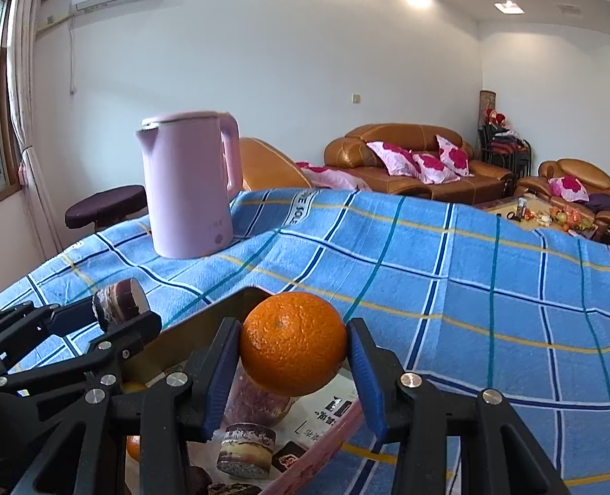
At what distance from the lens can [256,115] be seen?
7.115 ft

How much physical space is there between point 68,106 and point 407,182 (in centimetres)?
266.9

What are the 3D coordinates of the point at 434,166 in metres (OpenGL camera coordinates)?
(1.166, 0.727, -2.303)

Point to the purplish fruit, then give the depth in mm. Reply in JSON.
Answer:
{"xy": [260, 400], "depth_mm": 155}

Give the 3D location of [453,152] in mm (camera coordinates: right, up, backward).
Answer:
(1587, 1006, -2626)

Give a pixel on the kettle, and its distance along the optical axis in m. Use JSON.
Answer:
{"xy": [191, 184], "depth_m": 0.371}

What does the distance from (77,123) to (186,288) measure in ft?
7.171

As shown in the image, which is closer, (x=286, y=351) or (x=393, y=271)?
(x=286, y=351)

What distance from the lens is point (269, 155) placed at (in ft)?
4.040

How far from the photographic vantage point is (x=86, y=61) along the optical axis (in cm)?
132.3

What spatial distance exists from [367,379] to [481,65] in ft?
16.326

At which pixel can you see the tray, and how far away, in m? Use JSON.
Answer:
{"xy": [316, 456], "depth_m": 0.124}

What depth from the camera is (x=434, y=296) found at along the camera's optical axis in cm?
29.8

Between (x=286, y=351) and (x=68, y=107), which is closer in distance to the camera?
(x=286, y=351)

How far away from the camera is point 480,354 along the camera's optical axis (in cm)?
21.7

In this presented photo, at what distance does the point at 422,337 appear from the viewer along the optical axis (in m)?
0.244

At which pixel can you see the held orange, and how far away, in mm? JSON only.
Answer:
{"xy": [293, 342], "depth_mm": 102}

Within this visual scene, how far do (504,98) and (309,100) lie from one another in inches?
122.89

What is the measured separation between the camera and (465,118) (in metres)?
3.258

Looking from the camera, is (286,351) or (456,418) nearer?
(456,418)

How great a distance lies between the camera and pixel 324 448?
129 millimetres
